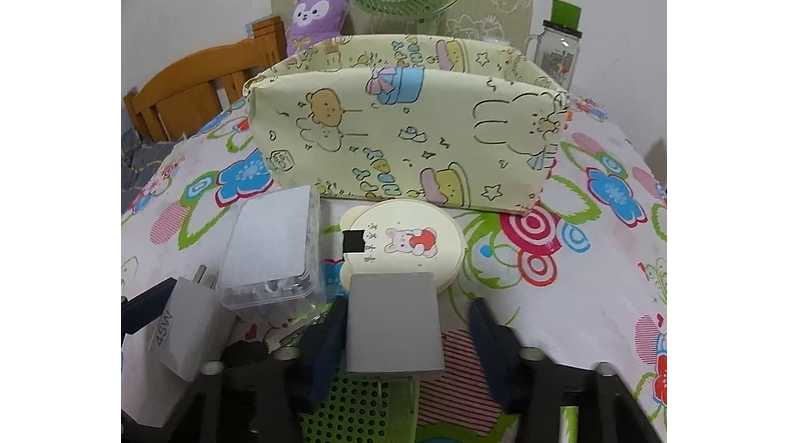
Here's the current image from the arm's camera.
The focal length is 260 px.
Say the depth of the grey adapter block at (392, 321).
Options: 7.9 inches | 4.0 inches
4.0 inches
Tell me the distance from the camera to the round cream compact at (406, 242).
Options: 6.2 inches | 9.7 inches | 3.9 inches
6.2 inches
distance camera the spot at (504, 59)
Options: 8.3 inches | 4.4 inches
8.3 inches
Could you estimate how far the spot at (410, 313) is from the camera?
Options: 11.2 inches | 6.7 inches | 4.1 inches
4.1 inches
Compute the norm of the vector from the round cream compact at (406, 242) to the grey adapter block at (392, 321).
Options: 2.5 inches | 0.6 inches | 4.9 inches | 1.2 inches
2.5 inches
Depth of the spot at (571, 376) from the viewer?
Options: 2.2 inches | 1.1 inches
2.2 inches
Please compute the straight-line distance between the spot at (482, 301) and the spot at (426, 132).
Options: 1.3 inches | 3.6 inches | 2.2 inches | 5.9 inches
3.6 inches
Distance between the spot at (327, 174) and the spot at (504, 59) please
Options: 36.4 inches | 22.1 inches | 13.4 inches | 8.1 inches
8.1 inches
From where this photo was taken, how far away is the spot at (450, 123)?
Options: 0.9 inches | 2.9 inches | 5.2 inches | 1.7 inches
5.2 inches
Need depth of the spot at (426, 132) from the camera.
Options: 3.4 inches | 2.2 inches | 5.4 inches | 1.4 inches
5.4 inches
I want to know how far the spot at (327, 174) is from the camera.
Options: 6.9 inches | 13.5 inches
6.9 inches
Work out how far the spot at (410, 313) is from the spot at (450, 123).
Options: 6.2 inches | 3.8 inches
3.8 inches
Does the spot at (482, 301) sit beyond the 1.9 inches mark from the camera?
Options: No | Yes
Yes
